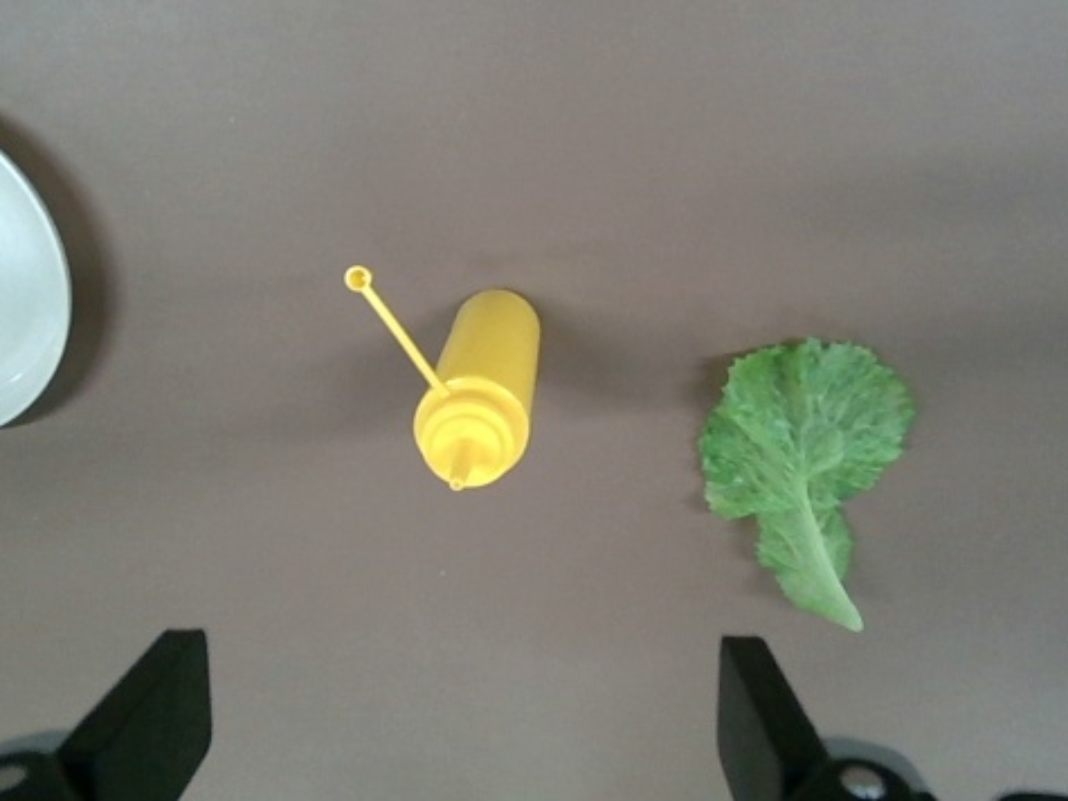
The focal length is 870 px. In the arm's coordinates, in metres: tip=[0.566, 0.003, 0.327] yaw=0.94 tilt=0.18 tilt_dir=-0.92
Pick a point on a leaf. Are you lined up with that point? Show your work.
Leaf: at (806, 426)
Where the gripper would land: (534, 278)
Error right in the image ≈ 0.149 m
Error up in the image ≈ -0.081 m
Image right, in the arm's axes = (cos(yaw), sin(yaw)) = (cos(0.94), sin(0.94)) = (0.590, 0.808)
Image up, in the arm's axes = (-sin(yaw), cos(yaw)) = (-0.808, 0.590)
Move = error right · image right + error up · image up = 0.149 · (0.590, 0.808) + (-0.081) · (-0.808, 0.590) = (0.153, 0.073) m
Target = tip + move = (0.566, 0.003) + (0.153, 0.073) = (0.719, 0.076) m
Distance to move = √(0.153² + 0.073²) = 0.170 m
Lined up (within 0.02 m)? 0.170 ≥ 0.02, so no
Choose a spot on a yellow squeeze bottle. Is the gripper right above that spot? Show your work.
Yellow squeeze bottle: at (471, 419)
Where the gripper would land: (534, 278)
Error right in the image ≈ -0.020 m
Error up in the image ≈ -0.023 m
Image right, in the arm's axes = (cos(yaw), sin(yaw)) = (cos(0.94), sin(0.94)) = (0.590, 0.808)
Image up, in the arm's axes = (-sin(yaw), cos(yaw)) = (-0.808, 0.590)
Move = error right · image right + error up · image up = -0.020 · (0.590, 0.808) + (-0.023) · (-0.808, 0.590) = (0.007, -0.030) m
Target = tip + move = (0.566, 0.003) + (0.007, -0.030) = (0.573, -0.027) m
Distance to move = √(0.007² + (-0.030)²) = 0.031 m
Lined up (within 0.02 m)? 0.031 ≥ 0.02, so no
